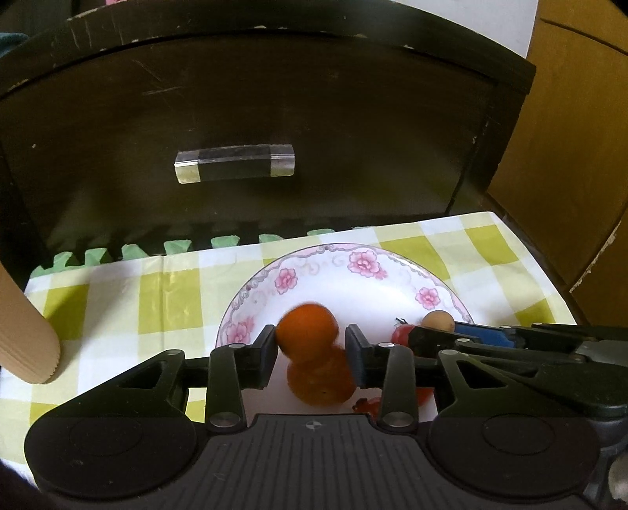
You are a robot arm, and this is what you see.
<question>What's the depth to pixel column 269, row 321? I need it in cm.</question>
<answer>20.0cm</answer>
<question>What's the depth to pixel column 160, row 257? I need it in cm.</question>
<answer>23.5cm</answer>
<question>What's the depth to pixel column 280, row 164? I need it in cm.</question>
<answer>20.3cm</answer>
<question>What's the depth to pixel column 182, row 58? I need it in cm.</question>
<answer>14.1cm</answer>
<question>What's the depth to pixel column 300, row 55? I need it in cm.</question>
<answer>15.9cm</answer>
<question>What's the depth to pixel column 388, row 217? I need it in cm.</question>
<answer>28.9cm</answer>
